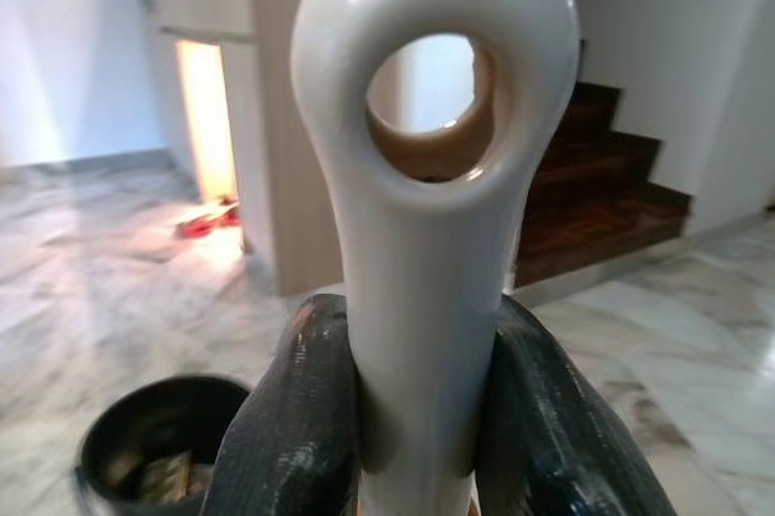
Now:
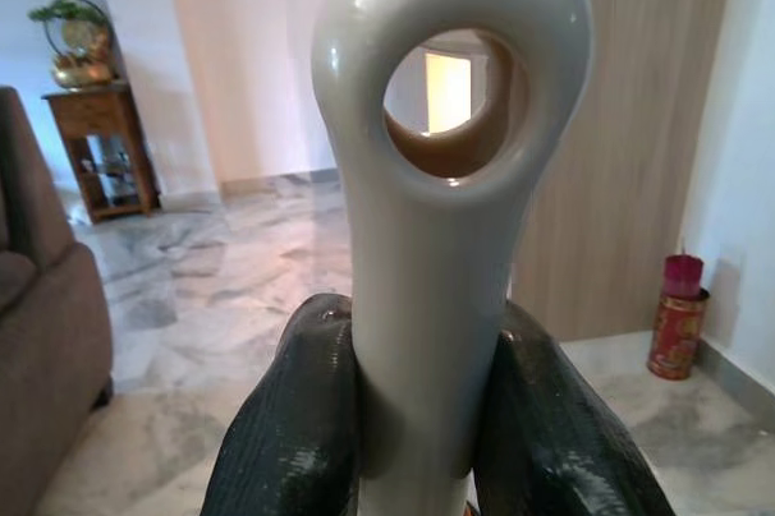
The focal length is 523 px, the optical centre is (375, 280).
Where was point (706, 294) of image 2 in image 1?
hidden
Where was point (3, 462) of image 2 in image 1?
out of view
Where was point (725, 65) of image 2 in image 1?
[408, 61]
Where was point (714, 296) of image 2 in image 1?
hidden
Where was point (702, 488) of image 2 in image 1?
hidden
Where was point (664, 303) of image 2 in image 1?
hidden
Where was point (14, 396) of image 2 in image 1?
out of view
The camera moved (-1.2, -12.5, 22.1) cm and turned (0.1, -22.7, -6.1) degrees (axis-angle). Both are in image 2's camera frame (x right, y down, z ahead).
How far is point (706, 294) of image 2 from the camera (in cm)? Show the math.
Same point in image 1: hidden, so can't triangulate
Depth by eye ≈ 117.3 cm
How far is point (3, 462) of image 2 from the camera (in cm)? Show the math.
Same point in image 1: out of view, so can't triangulate
Depth by eye ≈ 89.7 cm
